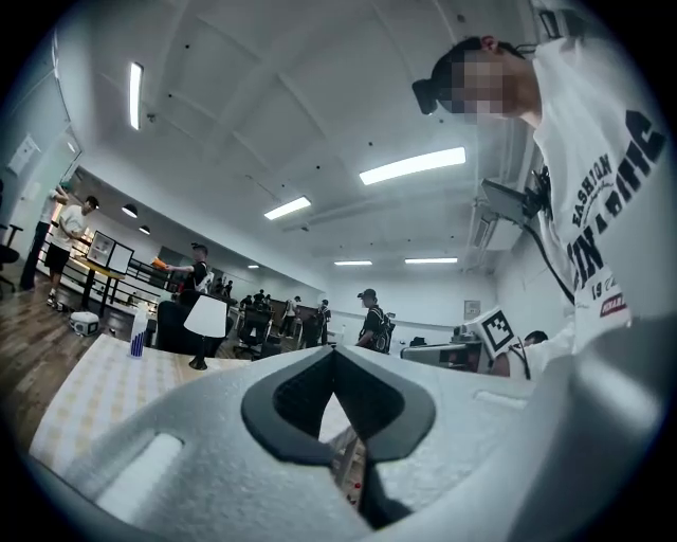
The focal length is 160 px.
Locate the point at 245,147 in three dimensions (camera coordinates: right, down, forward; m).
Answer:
(-1.744, -2.368, 2.446)

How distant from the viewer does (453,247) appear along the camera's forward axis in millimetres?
3670

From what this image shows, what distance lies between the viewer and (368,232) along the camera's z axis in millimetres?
4068

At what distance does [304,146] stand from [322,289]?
4.70 m

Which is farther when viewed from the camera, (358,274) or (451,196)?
(358,274)

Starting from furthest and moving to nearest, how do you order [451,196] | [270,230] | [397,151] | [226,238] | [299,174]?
[270,230], [226,238], [299,174], [451,196], [397,151]

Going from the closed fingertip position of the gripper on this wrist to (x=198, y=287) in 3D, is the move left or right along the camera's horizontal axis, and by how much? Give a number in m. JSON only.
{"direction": "left", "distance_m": 1.848}

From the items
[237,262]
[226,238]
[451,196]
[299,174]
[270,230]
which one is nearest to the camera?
[451,196]

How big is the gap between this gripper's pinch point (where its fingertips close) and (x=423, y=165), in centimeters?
205.8

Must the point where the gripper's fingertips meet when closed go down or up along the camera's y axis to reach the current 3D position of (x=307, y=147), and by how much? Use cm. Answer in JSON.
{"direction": "up", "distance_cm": 214.4}

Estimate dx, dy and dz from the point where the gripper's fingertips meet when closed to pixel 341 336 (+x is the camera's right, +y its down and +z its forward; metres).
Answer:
(0.179, 2.123, 4.813)

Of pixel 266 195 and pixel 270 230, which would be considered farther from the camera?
pixel 270 230

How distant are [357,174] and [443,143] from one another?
1513 mm

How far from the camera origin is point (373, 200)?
119.29 inches

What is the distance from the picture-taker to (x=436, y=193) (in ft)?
8.15

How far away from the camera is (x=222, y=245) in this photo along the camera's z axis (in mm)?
3269

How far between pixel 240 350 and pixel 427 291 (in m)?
5.08

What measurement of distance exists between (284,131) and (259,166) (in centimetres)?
104.5

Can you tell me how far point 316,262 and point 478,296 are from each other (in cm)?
537.7

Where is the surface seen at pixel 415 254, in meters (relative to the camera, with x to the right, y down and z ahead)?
(2.304, -0.407, 4.328)

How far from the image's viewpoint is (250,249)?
3852 mm

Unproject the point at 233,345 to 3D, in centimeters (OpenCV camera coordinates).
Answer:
(-229.5, 173.6, 304.6)

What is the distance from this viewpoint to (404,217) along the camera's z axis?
3.27 m

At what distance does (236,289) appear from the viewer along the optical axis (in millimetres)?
5130

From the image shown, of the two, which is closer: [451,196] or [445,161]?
[445,161]

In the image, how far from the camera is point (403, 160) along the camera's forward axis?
149.0 centimetres

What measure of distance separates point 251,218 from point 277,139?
7.265ft
